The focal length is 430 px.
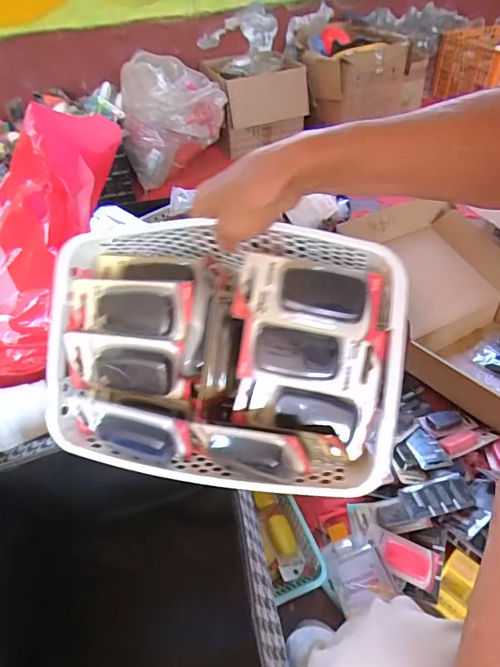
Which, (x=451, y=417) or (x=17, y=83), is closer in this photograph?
(x=451, y=417)

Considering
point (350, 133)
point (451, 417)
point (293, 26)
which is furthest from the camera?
point (293, 26)

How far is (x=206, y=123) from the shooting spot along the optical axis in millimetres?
1565

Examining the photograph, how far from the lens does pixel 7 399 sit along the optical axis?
1.861ft

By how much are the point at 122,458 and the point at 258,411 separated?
4.91 inches

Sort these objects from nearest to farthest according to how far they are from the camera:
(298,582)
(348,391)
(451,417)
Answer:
(348,391), (298,582), (451,417)

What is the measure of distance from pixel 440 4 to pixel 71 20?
176.1cm

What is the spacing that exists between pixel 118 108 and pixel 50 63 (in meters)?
0.431

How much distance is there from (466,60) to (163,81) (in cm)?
168.4

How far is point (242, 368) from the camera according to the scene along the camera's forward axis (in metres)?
0.354

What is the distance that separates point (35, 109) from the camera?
0.568 m

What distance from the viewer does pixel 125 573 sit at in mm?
554

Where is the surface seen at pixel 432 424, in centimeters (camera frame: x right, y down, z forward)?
(35.6, 17.8, 83.4)

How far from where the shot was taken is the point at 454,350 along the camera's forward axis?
3.229 feet

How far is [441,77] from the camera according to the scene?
225.0 centimetres

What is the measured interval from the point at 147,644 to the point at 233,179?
538 millimetres

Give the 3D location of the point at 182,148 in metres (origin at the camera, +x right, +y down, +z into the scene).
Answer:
(-0.254, -0.699, 1.614)

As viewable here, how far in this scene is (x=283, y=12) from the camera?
5.918 feet

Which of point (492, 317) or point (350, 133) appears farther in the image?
point (492, 317)

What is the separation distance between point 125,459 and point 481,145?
355 millimetres

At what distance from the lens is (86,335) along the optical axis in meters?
0.369

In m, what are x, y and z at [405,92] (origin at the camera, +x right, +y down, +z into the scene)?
(0.715, -1.103, 1.959)

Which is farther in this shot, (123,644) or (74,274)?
(123,644)
